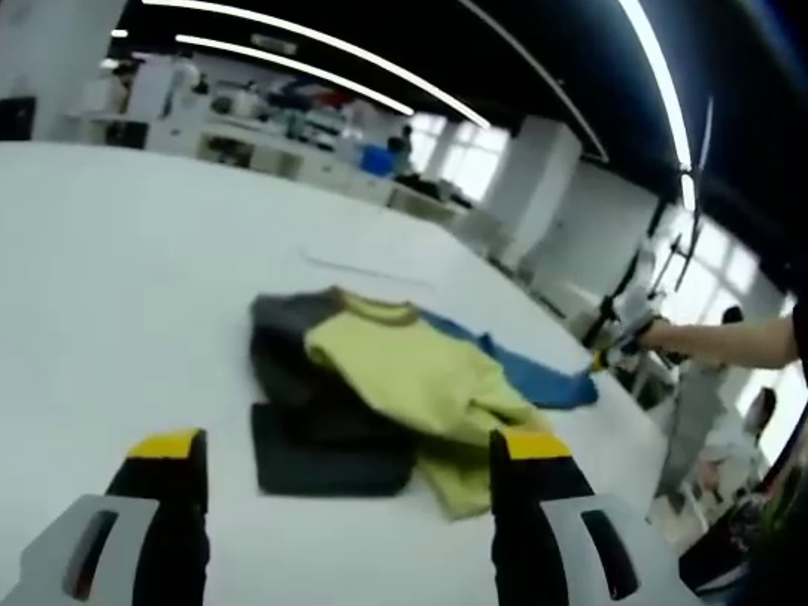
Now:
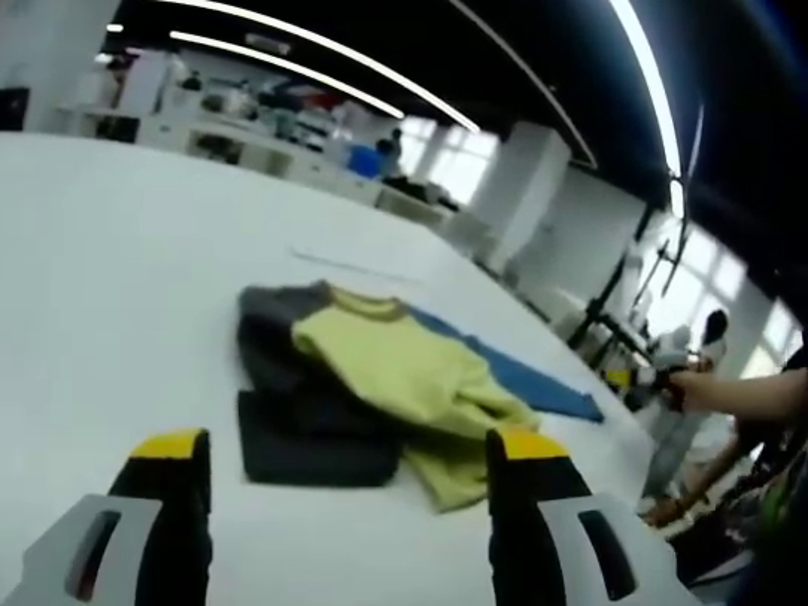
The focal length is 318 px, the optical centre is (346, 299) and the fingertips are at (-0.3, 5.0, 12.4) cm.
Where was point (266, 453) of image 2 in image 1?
[279, 465]
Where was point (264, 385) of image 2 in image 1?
[278, 398]
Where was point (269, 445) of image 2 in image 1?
[282, 457]
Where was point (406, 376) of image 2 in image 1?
[418, 384]
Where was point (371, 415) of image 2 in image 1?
[384, 426]
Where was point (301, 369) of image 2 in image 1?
[315, 380]
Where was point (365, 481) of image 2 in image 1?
[378, 490]
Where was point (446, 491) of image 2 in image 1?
[458, 499]
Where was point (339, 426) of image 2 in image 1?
[351, 437]
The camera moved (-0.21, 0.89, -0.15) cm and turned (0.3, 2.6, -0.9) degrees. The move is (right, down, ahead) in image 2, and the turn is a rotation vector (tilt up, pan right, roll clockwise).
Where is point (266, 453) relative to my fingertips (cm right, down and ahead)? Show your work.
Match in image 1: (279, 465)
Lens distortion: too large to triangulate
Depth by eye ~ 17.2 cm
Right of the camera ~ -4.9 cm
Down from the camera ~ 9.3 cm
Offset = (right, down, depth) - fingertips = (-4.9, 9.3, 17.2) - (-0.3, 5.0, 12.4) = (-4.6, 4.3, 4.8) cm
Between the fingers? no
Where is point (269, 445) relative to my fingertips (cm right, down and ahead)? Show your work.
Match in image 1: (282, 457)
Lens distortion: too large to triangulate
Depth by eye ~ 17.8 cm
Right of the camera ~ -4.8 cm
Down from the camera ~ 9.0 cm
Offset = (right, down, depth) - fingertips = (-4.8, 9.0, 17.8) - (-0.3, 5.0, 12.4) = (-4.5, 4.0, 5.4) cm
Between the fingers? no
